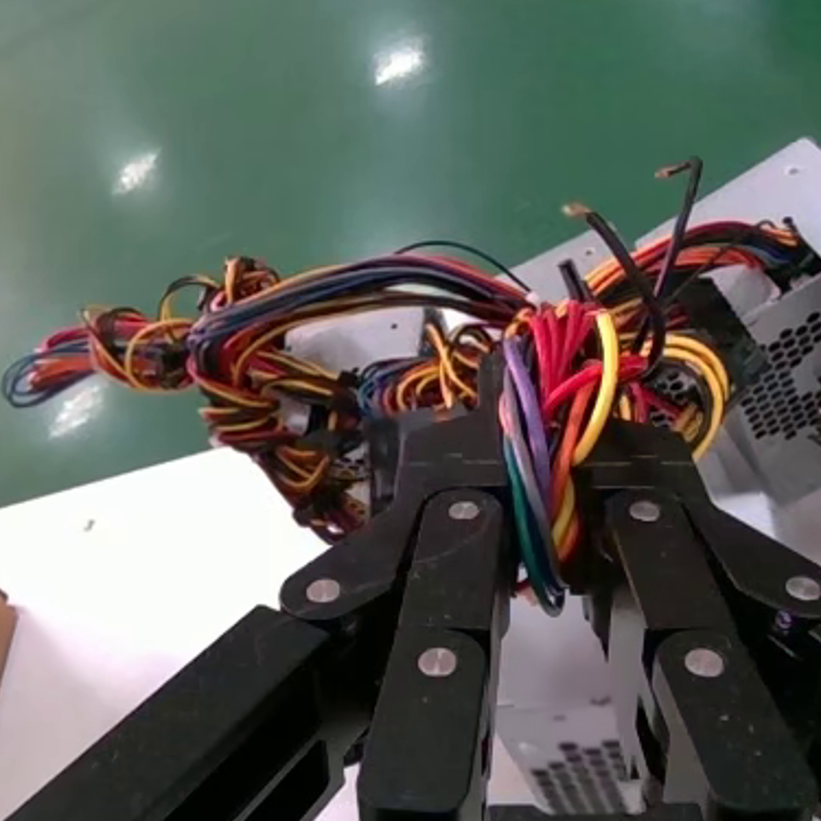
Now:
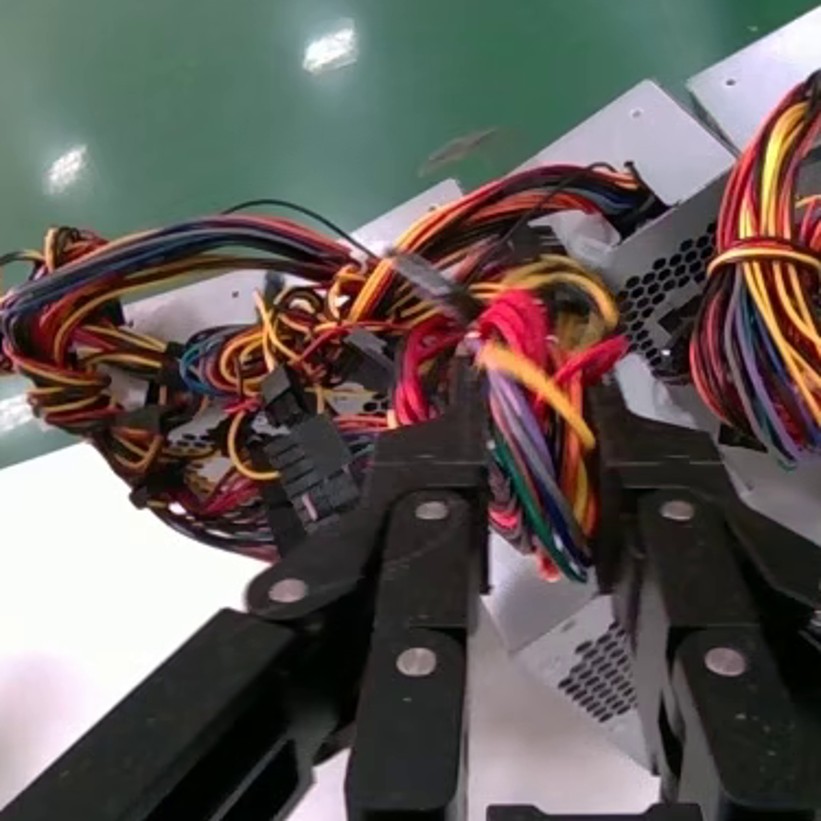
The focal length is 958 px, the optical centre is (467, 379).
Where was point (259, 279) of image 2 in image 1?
[419, 313]
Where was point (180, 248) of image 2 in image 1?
[364, 284]
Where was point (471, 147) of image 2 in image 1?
[552, 168]
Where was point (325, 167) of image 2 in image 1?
[405, 182]
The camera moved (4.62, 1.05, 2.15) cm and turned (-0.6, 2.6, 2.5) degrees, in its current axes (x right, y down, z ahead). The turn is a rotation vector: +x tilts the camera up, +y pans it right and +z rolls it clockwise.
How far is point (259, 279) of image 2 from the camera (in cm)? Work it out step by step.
In image 1: (419, 313)
Lens distortion: small
With the camera's turn undone = (419, 313) rotated by (0.6, -2.6, -2.5) degrees = (372, 306)
Parallax in x = 372 - 259 = 113 px
Pixels from centre = 372 - 467 = -95 px
Depth = (focal length * move right - pixels from centre * move ahead) / parallax = (958 * 4.62 - (-95) * 2.15) / 113 = (4425.96 - (-204.25)) / 113 = 4630.21 / 113 = 41.0 cm
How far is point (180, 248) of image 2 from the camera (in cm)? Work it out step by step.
In image 1: (364, 284)
Lens distortion: small
With the camera's turn undone = (364, 284) rotated by (0.6, -2.6, -2.5) degrees = (315, 279)
Parallax in x = 315 - 180 = 135 px
Pixels from centre = 315 - 467 = -152 px
Depth = (focal length * move right - pixels from centre * move ahead) / parallax = (958 * 4.62 - (-152) * 2.15) / 135 = (4425.96 - (-326.8)) / 135 = 4752.76 / 135 = 35.2 cm
